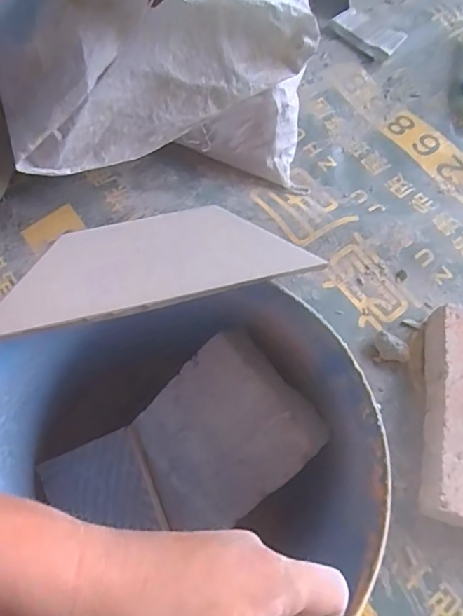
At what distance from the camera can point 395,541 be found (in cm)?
49.7

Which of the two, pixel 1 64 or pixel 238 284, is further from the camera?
pixel 1 64

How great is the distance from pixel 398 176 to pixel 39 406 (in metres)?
0.537

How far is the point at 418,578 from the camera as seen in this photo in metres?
0.490

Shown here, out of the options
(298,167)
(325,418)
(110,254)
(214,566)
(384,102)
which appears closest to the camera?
(214,566)

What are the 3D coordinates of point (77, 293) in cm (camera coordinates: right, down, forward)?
(-9.0, -0.9, 28.6)

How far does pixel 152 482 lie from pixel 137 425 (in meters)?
0.041

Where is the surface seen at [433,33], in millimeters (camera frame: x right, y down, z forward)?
(334, -456, 798)

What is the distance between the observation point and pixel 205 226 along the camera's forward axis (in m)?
0.311

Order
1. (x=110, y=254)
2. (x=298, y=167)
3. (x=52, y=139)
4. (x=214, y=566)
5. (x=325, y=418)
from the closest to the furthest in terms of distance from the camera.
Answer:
(x=214, y=566) → (x=110, y=254) → (x=325, y=418) → (x=52, y=139) → (x=298, y=167)

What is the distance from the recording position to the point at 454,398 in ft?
1.664

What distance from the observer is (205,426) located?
352 millimetres

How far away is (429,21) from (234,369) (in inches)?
30.68

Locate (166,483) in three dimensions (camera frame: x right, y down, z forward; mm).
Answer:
(-47, 125, 364)

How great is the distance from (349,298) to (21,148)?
1.313 ft

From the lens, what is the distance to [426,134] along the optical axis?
702mm

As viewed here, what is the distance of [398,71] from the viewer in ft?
2.469

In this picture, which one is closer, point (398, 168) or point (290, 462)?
point (290, 462)

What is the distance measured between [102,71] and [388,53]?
1.542 ft

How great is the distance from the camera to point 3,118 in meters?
0.523

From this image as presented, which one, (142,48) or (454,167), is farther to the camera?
(454,167)

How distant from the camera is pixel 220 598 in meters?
0.211

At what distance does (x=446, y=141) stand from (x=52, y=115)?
0.535 metres
